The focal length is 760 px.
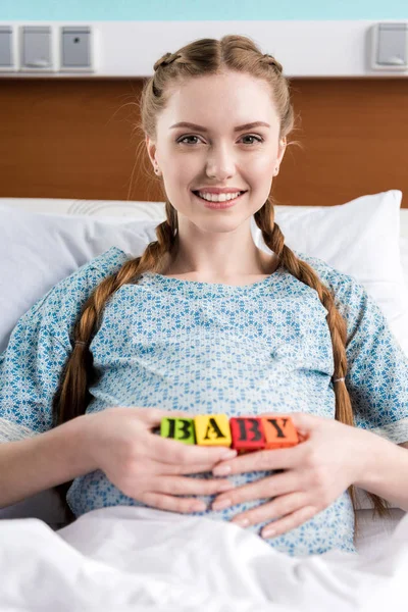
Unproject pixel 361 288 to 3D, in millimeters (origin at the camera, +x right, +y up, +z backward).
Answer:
(263, 30, -1273)

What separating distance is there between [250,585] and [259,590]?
0.01 meters

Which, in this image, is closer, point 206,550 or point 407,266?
point 206,550

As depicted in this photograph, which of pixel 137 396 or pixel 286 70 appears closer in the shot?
pixel 137 396

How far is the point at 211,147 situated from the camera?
1119 mm

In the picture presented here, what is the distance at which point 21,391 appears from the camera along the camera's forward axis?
1.12 m

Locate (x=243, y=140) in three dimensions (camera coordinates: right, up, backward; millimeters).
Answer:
(59, 248, -1138)

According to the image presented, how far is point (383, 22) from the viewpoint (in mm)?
1733

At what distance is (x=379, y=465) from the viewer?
970 millimetres

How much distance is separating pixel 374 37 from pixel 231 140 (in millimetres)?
807

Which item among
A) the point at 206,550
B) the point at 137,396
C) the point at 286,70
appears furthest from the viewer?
the point at 286,70

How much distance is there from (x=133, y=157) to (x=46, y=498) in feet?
3.32

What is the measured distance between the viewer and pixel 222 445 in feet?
2.84

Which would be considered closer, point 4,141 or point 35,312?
point 35,312

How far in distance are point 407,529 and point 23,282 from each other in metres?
0.80

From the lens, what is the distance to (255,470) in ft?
2.95

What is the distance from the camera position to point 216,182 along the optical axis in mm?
1114

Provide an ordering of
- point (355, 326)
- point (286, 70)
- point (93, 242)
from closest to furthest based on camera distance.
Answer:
1. point (355, 326)
2. point (93, 242)
3. point (286, 70)

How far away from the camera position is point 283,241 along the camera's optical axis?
1285 mm

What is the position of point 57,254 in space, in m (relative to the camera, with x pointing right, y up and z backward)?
(-0.27, 0.10, -1.41)

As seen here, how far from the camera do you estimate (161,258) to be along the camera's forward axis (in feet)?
4.20

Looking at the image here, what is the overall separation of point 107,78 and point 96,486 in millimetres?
1166

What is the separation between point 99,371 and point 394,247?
0.67 meters
